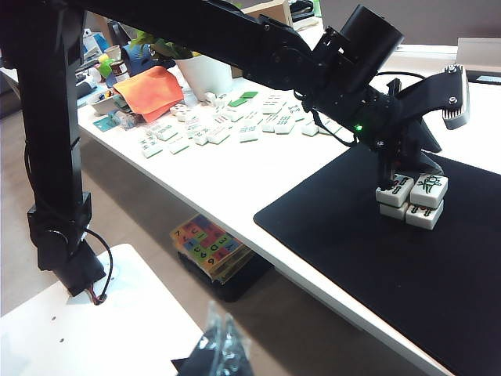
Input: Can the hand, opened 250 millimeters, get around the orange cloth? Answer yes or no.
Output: Yes
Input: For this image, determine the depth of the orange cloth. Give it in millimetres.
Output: 1014 millimeters
